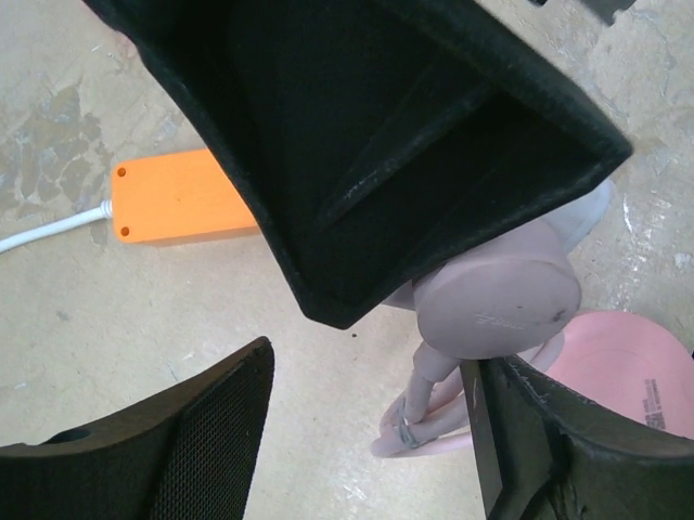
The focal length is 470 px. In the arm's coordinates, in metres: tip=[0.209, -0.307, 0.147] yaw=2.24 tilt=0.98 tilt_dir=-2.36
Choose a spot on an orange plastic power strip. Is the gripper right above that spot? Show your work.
Orange plastic power strip: pixel (177, 203)
Where the gripper would land: (418, 332)
Error right in the picture ≈ -0.138 m
Error up in the picture ≈ 0.074 m
Picture right, in the arm's axes = (cos(yaw), sin(yaw)) = (cos(2.24), sin(2.24)) = (-0.620, 0.784)
Picture up, in the arm's axes = (-sin(yaw), cos(yaw)) = (-0.784, -0.620)
Move = error right · picture right + error up · picture up = -0.138 · (-0.620, 0.784) + 0.074 · (-0.784, -0.620) = (0.028, -0.154) m
Target = tip + move = (0.209, -0.307) + (0.028, -0.154) = (0.237, -0.461) m
Length of the move = √(0.028² + (-0.154)²) = 0.157 m
Lined up (within 0.02 m)? 0.157 ≥ 0.02, so no
